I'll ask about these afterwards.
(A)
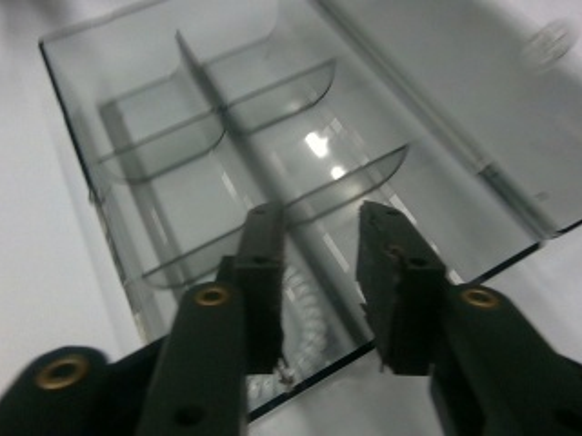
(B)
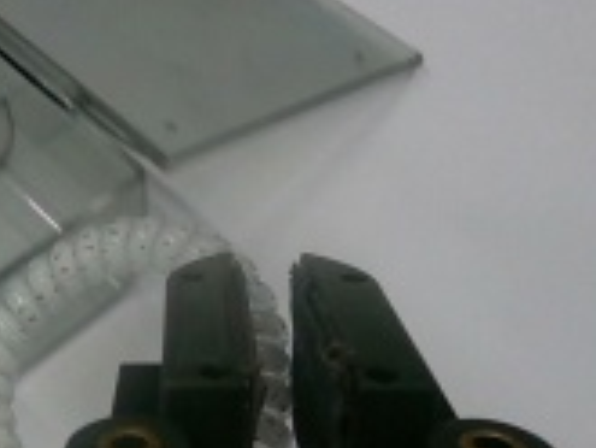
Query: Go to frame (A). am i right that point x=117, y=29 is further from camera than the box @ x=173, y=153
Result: yep
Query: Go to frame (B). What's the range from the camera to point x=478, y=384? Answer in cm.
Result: 21.5 centimetres
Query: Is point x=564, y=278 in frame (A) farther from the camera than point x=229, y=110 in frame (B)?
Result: nope
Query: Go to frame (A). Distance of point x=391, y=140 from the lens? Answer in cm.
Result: 19.8 centimetres
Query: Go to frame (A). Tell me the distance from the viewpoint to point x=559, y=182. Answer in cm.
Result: 18.6 centimetres
